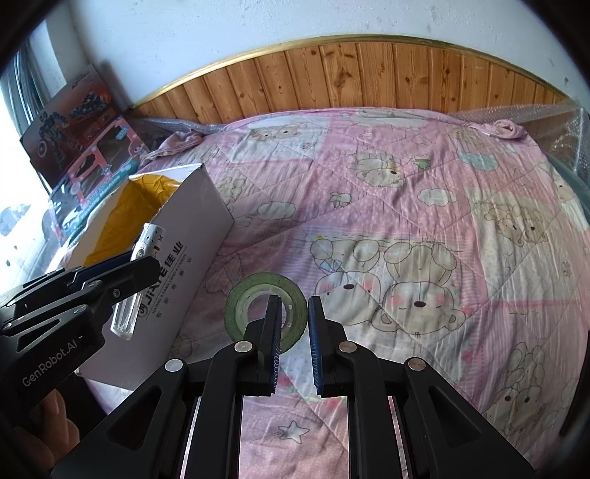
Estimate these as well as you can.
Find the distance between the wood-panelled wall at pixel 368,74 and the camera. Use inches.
17

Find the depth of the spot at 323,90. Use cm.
51

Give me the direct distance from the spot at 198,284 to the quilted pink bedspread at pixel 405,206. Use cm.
33

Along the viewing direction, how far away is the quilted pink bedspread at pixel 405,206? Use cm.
31

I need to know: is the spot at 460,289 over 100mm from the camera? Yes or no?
yes

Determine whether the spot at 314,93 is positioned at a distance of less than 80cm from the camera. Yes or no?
yes

